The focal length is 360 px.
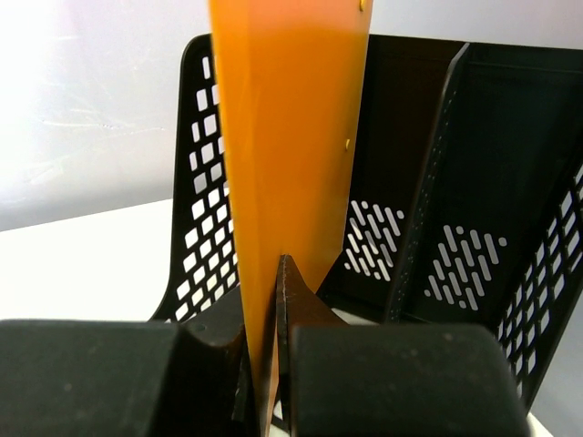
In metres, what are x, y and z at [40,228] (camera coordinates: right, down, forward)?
(-0.369, 0.007, 0.518)

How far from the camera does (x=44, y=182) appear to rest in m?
0.527

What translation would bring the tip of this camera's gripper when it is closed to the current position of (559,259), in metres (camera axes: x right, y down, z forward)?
(0.159, 0.003, 0.052)

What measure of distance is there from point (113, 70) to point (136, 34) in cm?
5.8

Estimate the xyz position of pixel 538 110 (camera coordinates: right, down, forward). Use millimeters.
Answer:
(152, -70, 216)

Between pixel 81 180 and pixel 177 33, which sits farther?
pixel 81 180

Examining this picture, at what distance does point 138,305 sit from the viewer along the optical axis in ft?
1.316

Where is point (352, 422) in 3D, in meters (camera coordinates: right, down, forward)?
(0.005, 0.016, 0.029)

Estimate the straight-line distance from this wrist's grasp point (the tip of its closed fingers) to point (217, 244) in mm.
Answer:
187

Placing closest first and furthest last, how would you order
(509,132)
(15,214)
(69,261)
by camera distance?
(509,132) → (69,261) → (15,214)

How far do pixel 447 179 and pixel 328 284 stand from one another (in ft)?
0.559

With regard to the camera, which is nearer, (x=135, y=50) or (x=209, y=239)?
(x=209, y=239)

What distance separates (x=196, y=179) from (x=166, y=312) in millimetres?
109

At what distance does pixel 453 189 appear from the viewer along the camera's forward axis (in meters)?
0.274

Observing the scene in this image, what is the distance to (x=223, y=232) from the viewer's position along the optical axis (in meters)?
0.331

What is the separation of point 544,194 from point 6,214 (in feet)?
2.182

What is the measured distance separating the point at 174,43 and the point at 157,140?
145 mm

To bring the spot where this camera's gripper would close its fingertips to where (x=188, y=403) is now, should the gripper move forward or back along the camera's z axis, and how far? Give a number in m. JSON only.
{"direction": "back", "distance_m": 0.102}

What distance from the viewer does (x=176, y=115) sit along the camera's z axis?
551mm

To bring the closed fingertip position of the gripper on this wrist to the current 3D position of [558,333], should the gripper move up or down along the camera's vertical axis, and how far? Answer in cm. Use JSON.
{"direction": "down", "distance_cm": 3.6}

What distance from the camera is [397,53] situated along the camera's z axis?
0.238m

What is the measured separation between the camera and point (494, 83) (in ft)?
0.722

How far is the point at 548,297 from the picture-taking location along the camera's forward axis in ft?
0.642

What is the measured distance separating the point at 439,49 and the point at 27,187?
1.870ft

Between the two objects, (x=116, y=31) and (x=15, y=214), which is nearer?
(x=116, y=31)

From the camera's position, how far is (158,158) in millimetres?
575

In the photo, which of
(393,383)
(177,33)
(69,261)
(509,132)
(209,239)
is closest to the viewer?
(393,383)
